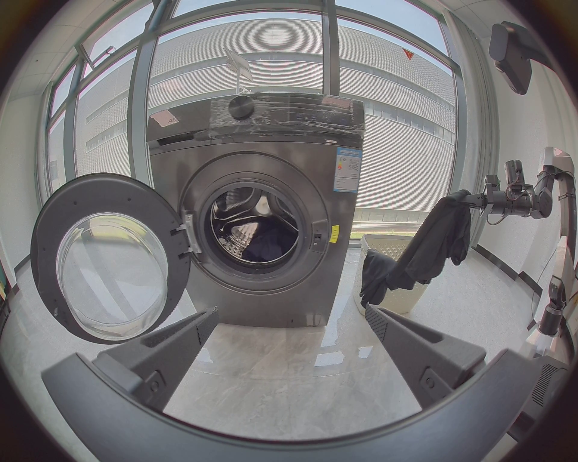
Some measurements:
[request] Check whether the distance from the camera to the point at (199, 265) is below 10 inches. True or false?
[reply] false
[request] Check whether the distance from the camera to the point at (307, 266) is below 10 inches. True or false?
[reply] false
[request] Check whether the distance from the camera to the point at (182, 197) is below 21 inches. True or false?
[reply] true
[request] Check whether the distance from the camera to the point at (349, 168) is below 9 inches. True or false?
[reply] false
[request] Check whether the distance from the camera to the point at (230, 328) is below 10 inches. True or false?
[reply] false
